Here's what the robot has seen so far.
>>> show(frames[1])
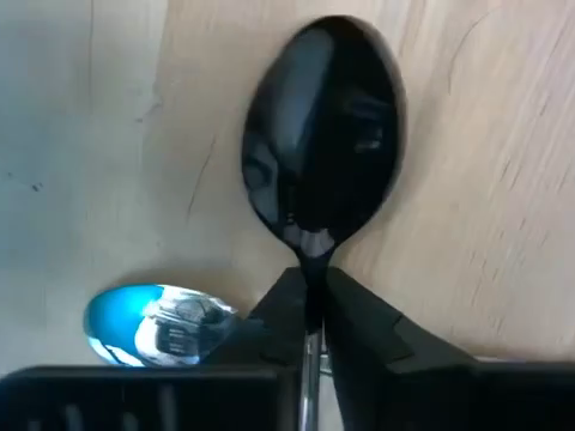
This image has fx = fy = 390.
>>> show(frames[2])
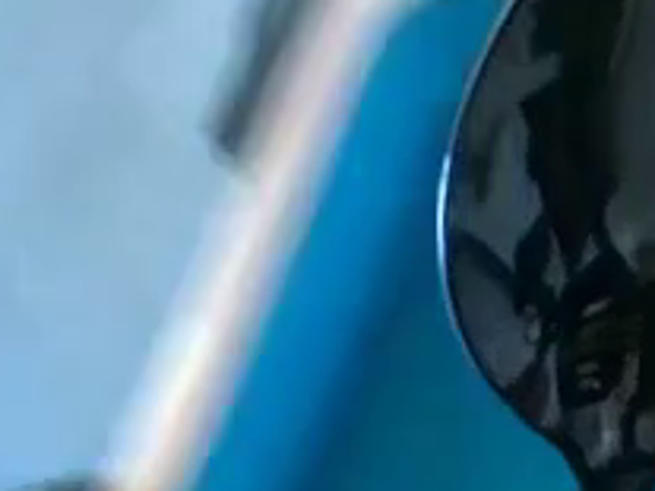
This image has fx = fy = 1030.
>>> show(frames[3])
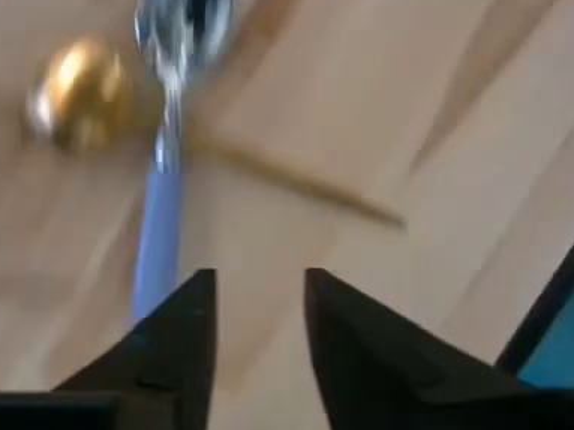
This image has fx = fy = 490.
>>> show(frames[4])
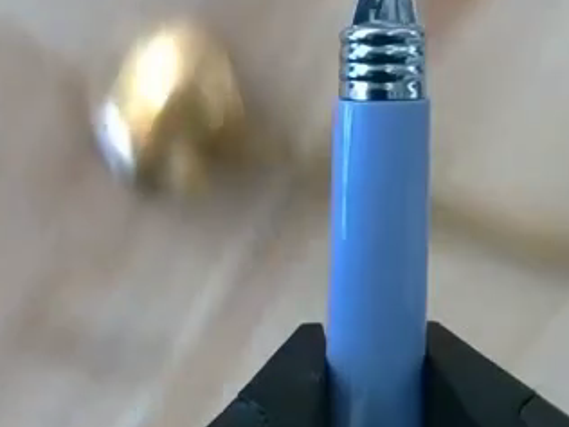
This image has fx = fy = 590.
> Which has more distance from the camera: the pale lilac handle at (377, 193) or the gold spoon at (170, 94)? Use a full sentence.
Between the gold spoon at (170, 94) and the pale lilac handle at (377, 193), the more distant from the lens is the gold spoon.
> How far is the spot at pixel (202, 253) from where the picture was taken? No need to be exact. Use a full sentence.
The distance between the lens and the spot at pixel (202, 253) is 15 cm.
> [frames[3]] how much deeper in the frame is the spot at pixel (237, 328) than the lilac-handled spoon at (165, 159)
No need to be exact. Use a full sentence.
The range offset of the spot at pixel (237, 328) beyond the lilac-handled spoon at (165, 159) is 4 cm.
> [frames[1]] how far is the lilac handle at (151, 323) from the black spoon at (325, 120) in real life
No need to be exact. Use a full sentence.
In the real scene, the black spoon at (325, 120) and the lilac handle at (151, 323) are separated by 6 cm, point to point.
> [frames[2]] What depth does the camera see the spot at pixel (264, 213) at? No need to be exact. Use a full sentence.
The distance from the camera to the spot at pixel (264, 213) comes out to 27 cm.
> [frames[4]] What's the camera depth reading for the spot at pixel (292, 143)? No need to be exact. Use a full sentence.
In camera coordinates, the spot at pixel (292, 143) has a depth of 15 cm.
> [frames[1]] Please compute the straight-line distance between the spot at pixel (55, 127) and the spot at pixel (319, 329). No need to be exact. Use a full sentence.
The vector from the spot at pixel (55, 127) to the spot at pixel (319, 329) has a length of 8 cm.
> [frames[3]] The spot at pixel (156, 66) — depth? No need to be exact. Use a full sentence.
The scene depth at the spot at pixel (156, 66) is 17 cm.
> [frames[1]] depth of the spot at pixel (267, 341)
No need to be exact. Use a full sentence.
The spot at pixel (267, 341) appears at a camera distance of 6 cm.
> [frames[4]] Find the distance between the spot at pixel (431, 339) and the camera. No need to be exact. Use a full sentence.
The depth of the spot at pixel (431, 339) is 9 cm.
